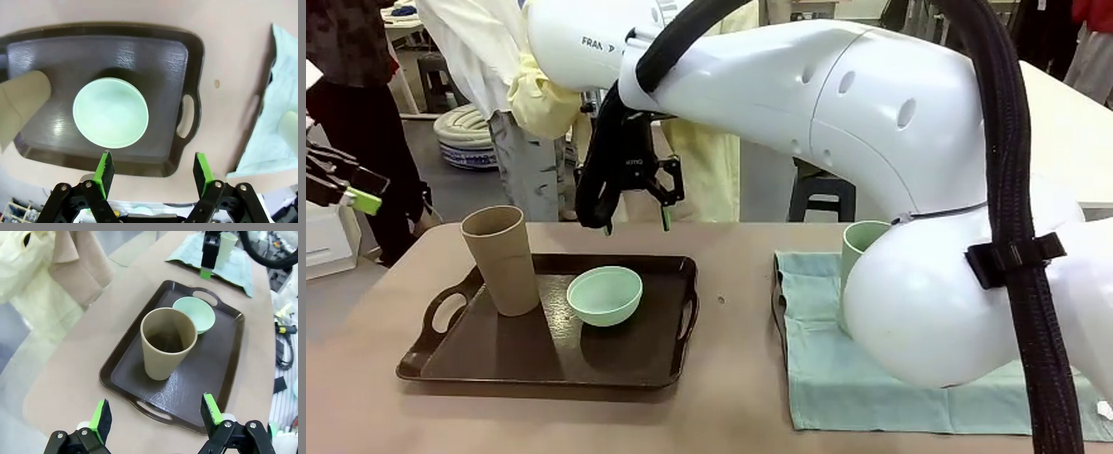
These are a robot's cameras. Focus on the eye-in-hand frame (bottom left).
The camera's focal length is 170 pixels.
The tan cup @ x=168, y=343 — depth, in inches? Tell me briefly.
The tan cup @ x=168, y=343 is at a depth of 13.9 inches.
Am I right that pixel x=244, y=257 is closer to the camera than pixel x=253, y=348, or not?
No
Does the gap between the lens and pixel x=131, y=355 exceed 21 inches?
No
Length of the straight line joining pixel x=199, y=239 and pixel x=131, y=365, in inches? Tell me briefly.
The estimated distance from pixel x=131, y=365 to pixel x=199, y=239 is 30.2 inches.
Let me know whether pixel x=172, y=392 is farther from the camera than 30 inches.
No
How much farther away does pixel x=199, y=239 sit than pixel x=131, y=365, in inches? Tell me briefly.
Along the optical axis, pixel x=199, y=239 is offset behind pixel x=131, y=365 by 13.9 inches.
